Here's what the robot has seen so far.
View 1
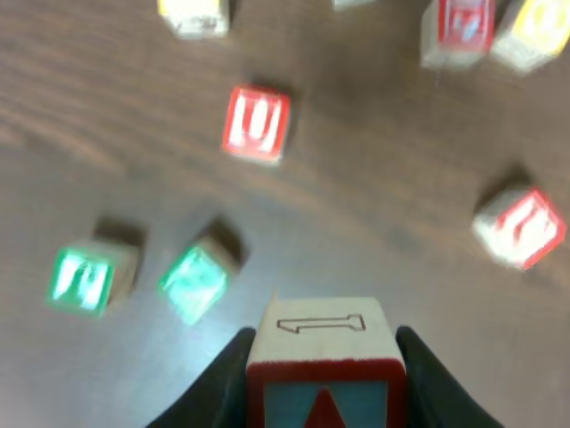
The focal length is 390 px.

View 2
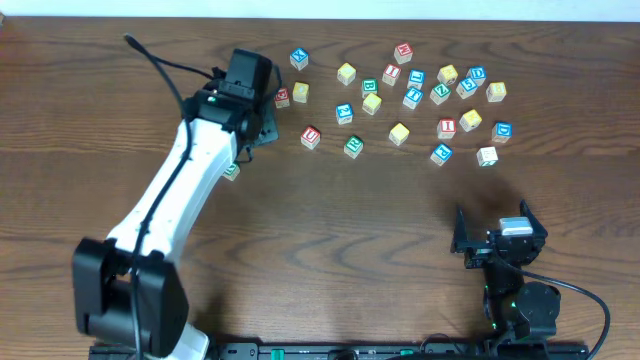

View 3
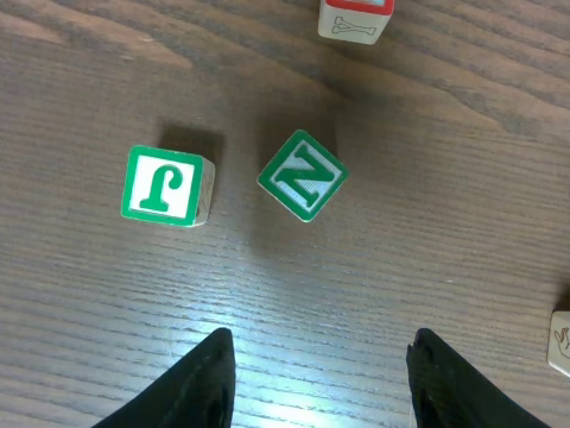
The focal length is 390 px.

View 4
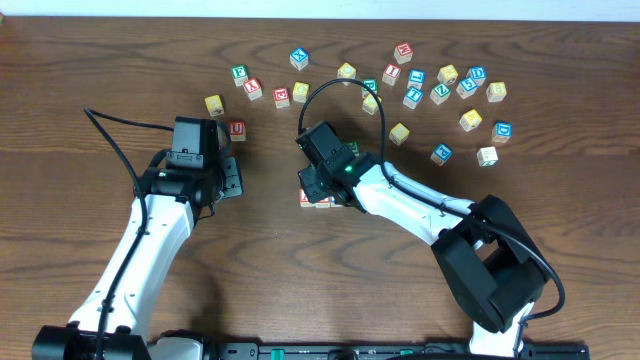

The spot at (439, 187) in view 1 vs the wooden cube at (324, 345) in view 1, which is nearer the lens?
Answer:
The wooden cube at (324, 345) in view 1 is closer to the camera.
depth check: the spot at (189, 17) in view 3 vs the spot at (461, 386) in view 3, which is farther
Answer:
The spot at (189, 17) in view 3 is more distant.
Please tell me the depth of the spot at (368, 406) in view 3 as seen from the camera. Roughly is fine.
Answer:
About 20 centimeters.
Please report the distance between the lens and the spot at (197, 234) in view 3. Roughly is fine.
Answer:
19 centimeters, roughly.
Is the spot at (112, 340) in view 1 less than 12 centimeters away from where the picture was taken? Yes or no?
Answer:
No.
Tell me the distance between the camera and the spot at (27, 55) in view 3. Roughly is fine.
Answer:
Maybe 19 centimeters.
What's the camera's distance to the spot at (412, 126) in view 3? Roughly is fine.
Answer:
19 centimeters from the camera.
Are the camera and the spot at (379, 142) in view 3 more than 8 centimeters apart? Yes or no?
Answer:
Yes.
